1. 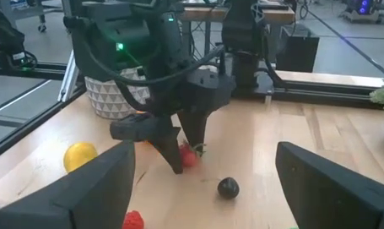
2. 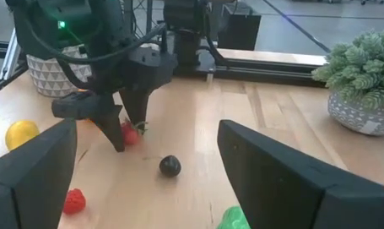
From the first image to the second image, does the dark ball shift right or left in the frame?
left

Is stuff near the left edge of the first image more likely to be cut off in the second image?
yes

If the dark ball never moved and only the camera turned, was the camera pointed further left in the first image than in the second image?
yes

